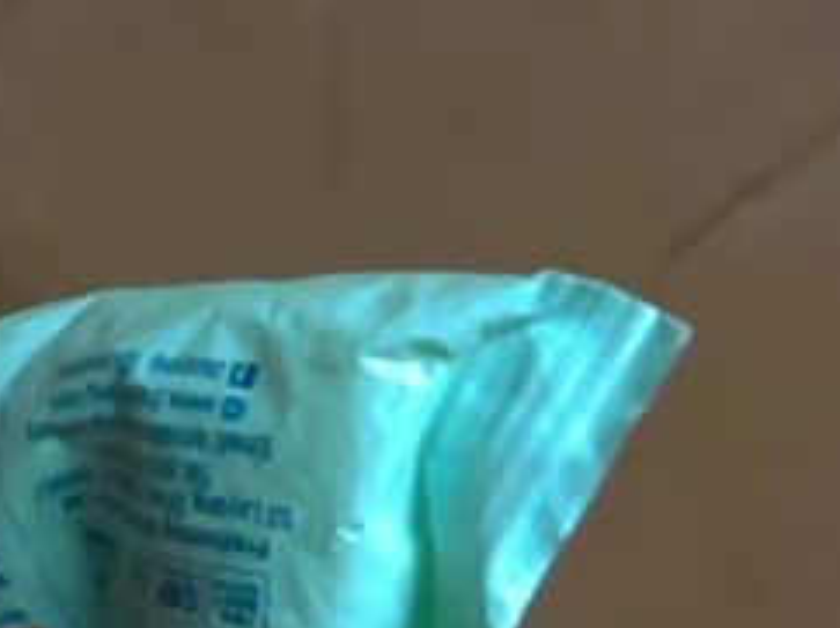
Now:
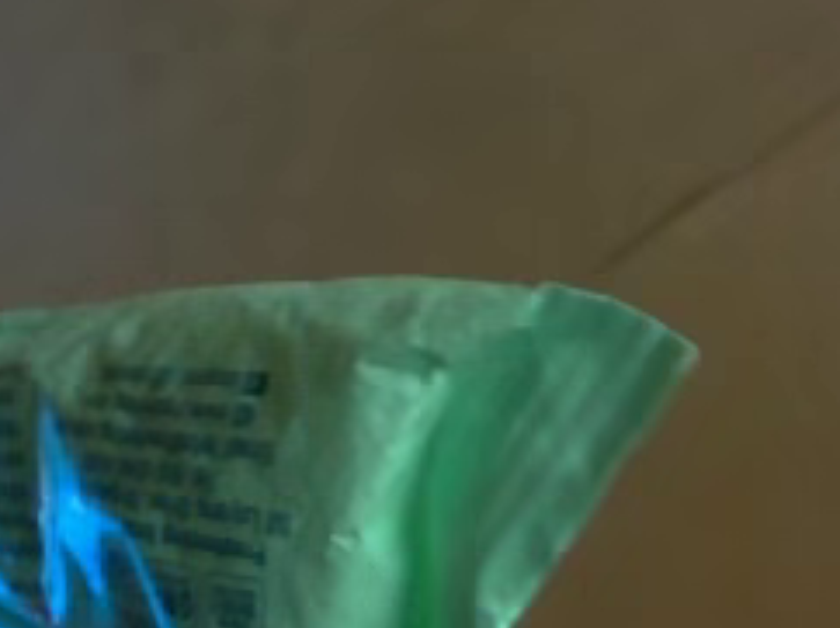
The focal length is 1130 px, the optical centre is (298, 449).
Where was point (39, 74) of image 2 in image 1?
[146, 115]
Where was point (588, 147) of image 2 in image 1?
[631, 147]
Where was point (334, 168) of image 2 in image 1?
[396, 178]
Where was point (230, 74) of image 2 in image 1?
[294, 104]
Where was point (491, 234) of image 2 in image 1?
[549, 231]
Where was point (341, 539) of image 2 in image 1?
moved
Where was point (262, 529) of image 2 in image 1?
moved
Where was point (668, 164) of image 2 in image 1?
[719, 159]
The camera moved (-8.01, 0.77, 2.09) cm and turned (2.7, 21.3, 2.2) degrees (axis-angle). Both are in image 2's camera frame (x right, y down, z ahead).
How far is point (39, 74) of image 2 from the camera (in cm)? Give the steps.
In image 1: (146, 115)
Lens distortion: small
With the camera's turn undone = (146, 115) rotated by (-2.7, -21.3, -2.2) degrees = (-336, 148)
Shift in x = -336 - 39 = -375 px
Pixels from centre = -336 - 298 = -634 px
Depth = (focal length * move right - pixels from centre * move ahead) / shift = (1130 * (-8.01) - (-634) * 2.09) / (-375) = (-9051.3 - (-1325.06)) / (-375) = -7726.24 / (-375) = 20.6 cm
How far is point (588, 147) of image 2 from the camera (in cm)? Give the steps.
In image 1: (631, 147)
Lens distortion: small
With the camera's turn undone = (631, 147) rotated by (-2.7, -21.3, -2.2) degrees = (190, 209)
Shift in x = 190 - 588 = -398 px
Pixels from centre = 190 - 298 = -108 px
Depth = (focal length * move right - pixels from centre * move ahead) / shift = (1130 * (-8.01) - (-108) * 2.09) / (-398) = (-9051.3 - (-225.72)) / (-398) = -8825.58 / (-398) = 22.2 cm
